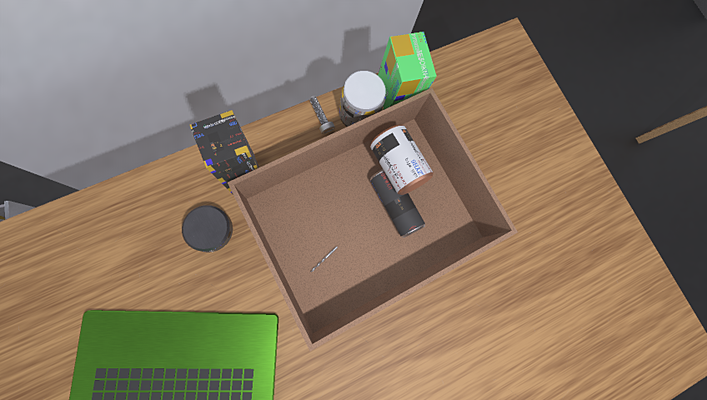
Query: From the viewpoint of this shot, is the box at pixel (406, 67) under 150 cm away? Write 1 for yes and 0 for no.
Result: 1
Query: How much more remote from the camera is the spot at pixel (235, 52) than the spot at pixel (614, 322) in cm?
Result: around 28.6 cm
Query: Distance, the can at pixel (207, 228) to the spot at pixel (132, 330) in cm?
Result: around 21.6 cm
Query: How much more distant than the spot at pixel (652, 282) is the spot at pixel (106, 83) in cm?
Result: around 15.1 cm
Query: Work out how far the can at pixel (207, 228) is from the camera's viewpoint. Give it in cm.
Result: around 68.5 cm
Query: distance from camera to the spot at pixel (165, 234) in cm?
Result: around 71.0 cm
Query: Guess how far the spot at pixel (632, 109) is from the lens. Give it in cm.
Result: around 193.8 cm
